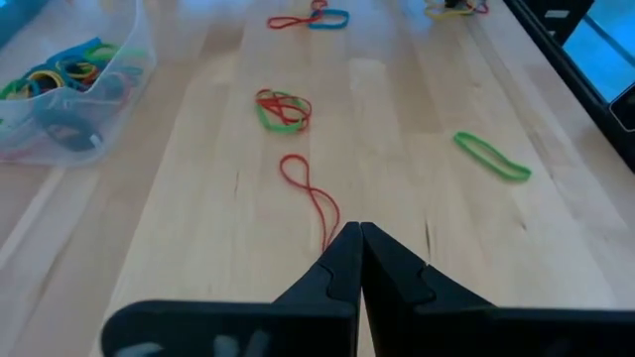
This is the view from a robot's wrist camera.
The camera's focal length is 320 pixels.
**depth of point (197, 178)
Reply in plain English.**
Looking through the camera, point (197, 178) is about 290 mm away.

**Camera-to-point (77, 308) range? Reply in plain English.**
The distance from the camera to point (77, 308) is 219 mm.

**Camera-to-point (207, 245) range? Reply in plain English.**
In camera coordinates, point (207, 245) has a depth of 252 mm.

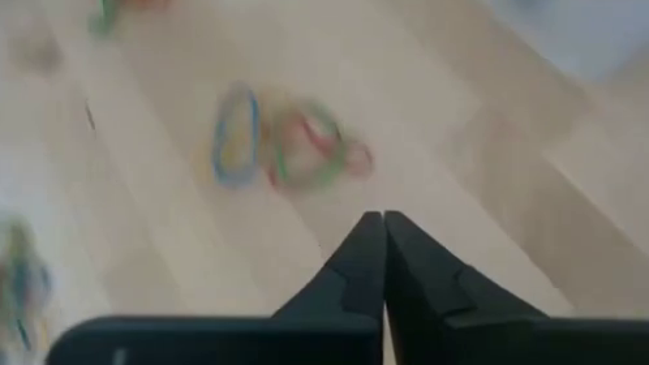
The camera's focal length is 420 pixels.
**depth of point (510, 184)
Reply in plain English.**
Looking through the camera, point (510, 184) is about 248 mm away.

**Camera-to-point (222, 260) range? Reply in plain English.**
The distance from the camera to point (222, 260) is 283 mm.

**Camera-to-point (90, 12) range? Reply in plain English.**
In camera coordinates, point (90, 12) has a depth of 391 mm.

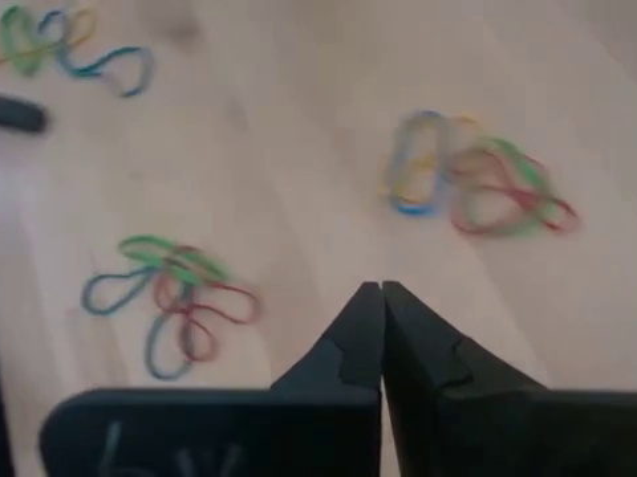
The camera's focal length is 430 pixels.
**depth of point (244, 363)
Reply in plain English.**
Looking through the camera, point (244, 363) is about 269 mm away.

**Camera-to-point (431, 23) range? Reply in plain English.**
The distance from the camera to point (431, 23) is 307 mm.

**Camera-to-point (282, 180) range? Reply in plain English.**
In camera coordinates, point (282, 180) has a depth of 297 mm.

